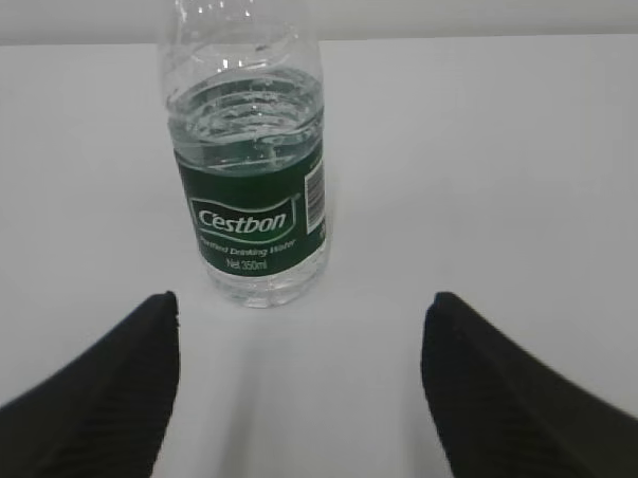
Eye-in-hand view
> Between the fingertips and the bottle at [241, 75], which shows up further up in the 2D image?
The bottle at [241, 75] is further up in the 2D image.
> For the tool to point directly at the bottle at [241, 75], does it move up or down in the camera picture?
Up from the camera's view.
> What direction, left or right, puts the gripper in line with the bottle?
Looks like left.
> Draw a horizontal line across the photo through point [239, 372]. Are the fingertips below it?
No.
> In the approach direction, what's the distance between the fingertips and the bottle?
3 inches from the fingertips.
